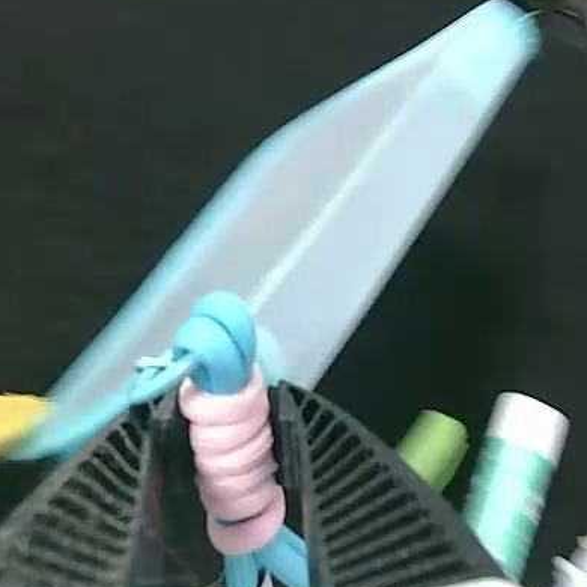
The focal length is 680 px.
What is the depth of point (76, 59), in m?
0.351
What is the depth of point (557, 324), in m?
0.326
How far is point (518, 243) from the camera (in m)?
0.344
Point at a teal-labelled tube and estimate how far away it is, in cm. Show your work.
Position in the image: (524, 437)
Edge pixels: (474, 473), (543, 494)
Span in pixels = √((543 − 474)² + (494 − 473)²) = 72 px
Real span ≈ 3.0 cm
Distance = focal length × real span / span in pixels = 680 × 3.0 / 72 = 28.3 cm
